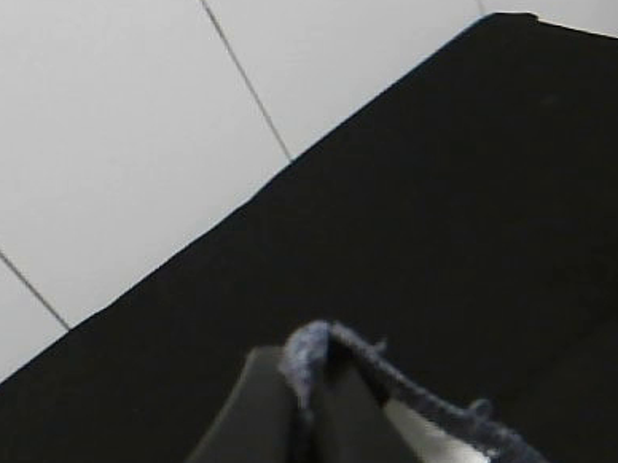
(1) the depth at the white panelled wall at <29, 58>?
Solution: 77.3 cm.
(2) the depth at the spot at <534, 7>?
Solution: 110.7 cm.
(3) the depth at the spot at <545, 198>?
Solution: 77.6 cm.
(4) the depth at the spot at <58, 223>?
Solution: 86.0 cm.
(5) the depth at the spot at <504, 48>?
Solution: 100.0 cm.
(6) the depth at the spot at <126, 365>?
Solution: 86.1 cm.
